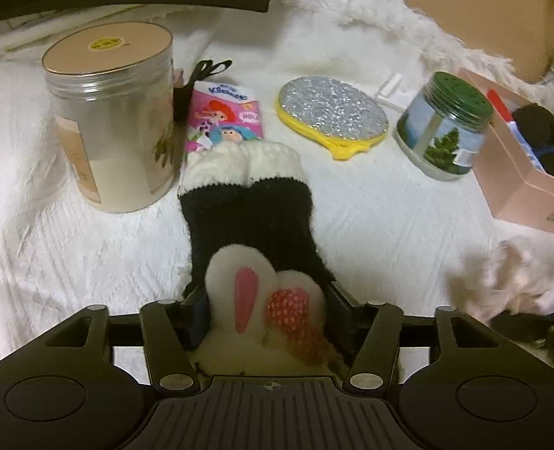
- depth at point (59, 353): 6.2 centimetres
- the pink tissue pack seen at (224, 120) camera range: 23.0 centimetres
- the green-lidded jar seen at (442, 133)–the pink tissue pack seen at (224, 120) distance: 17.8 centimetres
- 3D dist point (460, 256) to point (59, 353): 25.5 centimetres
- lens-to-green-lidded jar seen at (442, 133) distance: 23.6 centimetres
